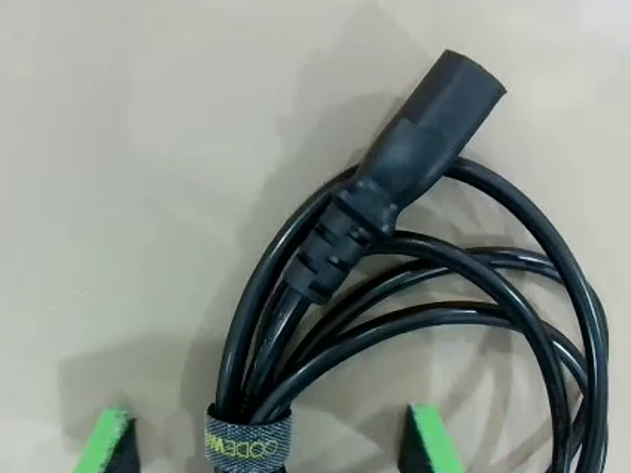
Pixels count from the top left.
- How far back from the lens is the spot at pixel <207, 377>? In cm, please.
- around 14.2 centimetres
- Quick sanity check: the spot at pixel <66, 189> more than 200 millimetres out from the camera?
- no
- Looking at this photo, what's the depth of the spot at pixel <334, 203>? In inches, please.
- around 4.7 inches
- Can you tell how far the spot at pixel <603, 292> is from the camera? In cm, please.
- around 15.5 centimetres
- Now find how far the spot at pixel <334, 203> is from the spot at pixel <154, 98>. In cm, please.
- around 5.2 centimetres
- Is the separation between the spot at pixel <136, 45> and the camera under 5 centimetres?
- no
